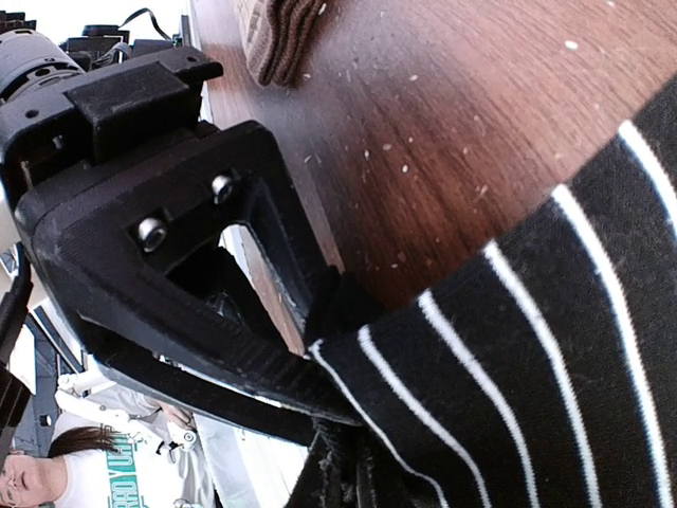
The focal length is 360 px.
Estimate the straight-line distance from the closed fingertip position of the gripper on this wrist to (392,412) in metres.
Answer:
0.04

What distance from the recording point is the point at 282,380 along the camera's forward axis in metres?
0.07

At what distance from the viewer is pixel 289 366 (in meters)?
0.07

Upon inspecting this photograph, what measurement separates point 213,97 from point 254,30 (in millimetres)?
113

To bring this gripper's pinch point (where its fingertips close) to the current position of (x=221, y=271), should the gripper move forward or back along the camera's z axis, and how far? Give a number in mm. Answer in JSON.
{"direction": "forward", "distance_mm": 35}

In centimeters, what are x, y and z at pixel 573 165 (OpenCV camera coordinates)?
(3.4, -1.3, 4.5)

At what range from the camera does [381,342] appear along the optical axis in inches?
2.49

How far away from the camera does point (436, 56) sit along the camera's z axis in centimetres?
6.4

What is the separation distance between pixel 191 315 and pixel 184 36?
16.91 inches

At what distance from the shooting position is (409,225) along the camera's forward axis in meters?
0.08

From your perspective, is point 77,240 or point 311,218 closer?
point 77,240

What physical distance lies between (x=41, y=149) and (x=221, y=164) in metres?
0.04

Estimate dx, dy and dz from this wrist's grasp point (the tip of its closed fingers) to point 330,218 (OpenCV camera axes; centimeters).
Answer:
(-0.5, -6.4, 1.3)

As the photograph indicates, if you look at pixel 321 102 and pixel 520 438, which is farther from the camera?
pixel 321 102

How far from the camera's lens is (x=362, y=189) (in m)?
0.09

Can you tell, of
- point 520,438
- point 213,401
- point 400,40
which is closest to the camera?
point 520,438

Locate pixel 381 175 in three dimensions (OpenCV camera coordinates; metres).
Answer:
(0.009, -0.018, 0.083)

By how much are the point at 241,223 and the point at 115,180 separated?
40 millimetres

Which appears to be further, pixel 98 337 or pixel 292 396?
pixel 98 337

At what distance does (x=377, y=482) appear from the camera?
6.5 centimetres

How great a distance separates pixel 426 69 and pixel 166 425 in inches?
42.25

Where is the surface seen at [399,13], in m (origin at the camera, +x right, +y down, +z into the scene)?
(0.013, -0.056, 0.071)

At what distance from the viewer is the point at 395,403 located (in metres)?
0.07

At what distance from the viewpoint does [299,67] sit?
0.377 ft

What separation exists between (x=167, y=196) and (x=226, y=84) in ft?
0.54

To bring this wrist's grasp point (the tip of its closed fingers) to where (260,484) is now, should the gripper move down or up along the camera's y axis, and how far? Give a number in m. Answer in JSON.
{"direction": "down", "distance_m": 0.103}

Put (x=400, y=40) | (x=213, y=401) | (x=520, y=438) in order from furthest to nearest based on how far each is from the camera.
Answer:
1. (x=213, y=401)
2. (x=400, y=40)
3. (x=520, y=438)
